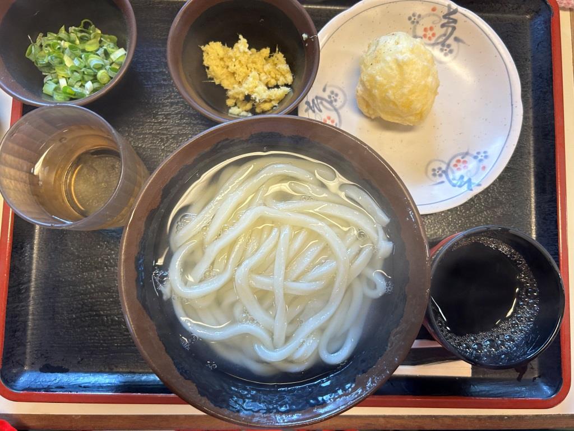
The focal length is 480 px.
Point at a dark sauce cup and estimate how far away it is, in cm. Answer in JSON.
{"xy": [494, 297], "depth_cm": 27.6}
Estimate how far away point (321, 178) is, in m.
0.269
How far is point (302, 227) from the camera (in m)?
0.263
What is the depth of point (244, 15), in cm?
29.8
